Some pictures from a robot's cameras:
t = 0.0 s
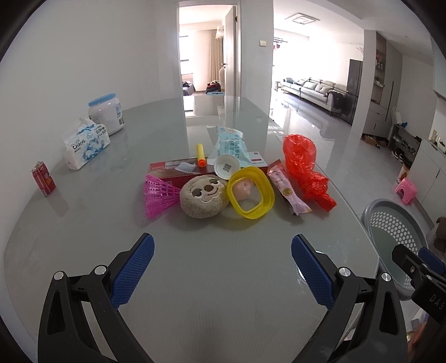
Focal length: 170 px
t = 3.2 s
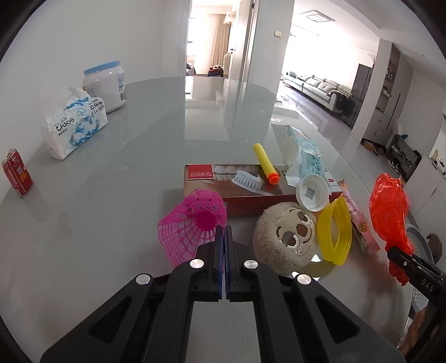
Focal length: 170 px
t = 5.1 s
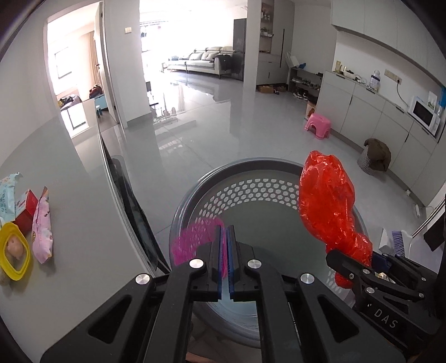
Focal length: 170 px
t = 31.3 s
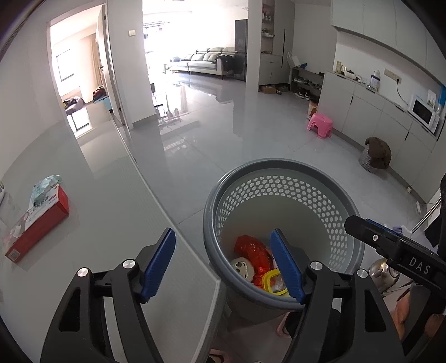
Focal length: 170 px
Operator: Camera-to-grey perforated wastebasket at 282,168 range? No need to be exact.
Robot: That's 320 mm.
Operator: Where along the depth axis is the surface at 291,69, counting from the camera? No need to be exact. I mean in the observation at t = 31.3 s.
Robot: It's about 3010 mm away.
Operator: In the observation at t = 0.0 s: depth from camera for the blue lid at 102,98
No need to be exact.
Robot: Roughly 461 mm from the viewpoint.
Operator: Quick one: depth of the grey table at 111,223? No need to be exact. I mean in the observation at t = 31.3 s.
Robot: 196 mm, roughly.
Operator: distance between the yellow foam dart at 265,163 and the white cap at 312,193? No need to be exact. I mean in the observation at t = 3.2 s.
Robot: Best guess: 67 mm.
